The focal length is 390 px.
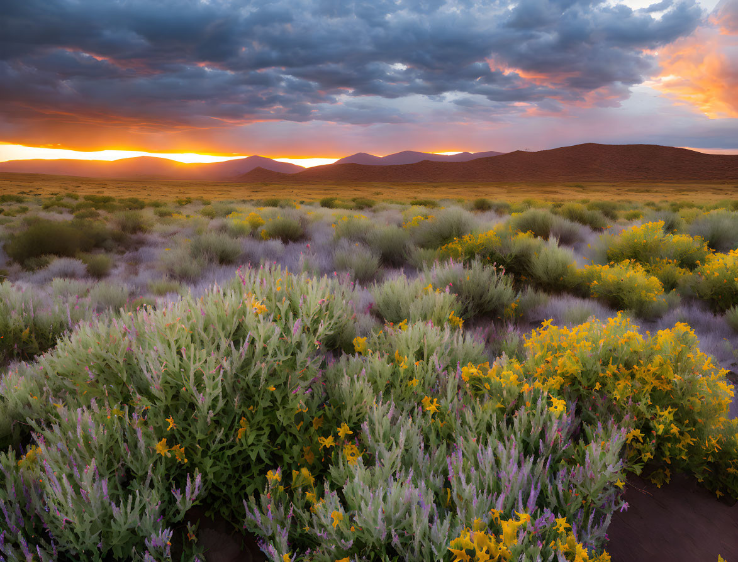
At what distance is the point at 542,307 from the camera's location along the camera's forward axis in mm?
5227

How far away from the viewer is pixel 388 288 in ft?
16.3

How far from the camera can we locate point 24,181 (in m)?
58.9

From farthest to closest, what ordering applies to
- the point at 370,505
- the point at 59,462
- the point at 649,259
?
1. the point at 649,259
2. the point at 59,462
3. the point at 370,505

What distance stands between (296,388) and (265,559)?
0.88 metres

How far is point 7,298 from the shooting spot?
4527 millimetres

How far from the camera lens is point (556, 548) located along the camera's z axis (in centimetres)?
174

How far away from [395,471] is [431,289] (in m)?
2.58

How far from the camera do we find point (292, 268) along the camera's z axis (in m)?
7.36

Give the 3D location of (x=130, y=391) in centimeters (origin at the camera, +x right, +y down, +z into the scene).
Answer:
(-150, 70, 248)

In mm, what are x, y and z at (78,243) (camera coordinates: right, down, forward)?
(-6411, -826, 8703)

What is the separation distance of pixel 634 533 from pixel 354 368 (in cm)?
191

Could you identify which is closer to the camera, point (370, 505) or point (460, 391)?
point (370, 505)

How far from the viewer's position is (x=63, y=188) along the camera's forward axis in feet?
141

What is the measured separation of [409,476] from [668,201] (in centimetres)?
3226

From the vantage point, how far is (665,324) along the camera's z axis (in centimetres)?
481

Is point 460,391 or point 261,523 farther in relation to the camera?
point 460,391

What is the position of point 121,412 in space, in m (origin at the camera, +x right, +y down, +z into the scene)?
(-1.40, 0.74, 2.23)

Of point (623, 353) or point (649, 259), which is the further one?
point (649, 259)

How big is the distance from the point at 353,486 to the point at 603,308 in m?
4.66

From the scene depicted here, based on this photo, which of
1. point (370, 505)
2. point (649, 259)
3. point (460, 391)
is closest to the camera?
point (370, 505)

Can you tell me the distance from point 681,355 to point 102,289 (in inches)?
261

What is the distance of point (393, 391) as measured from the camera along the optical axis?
276cm
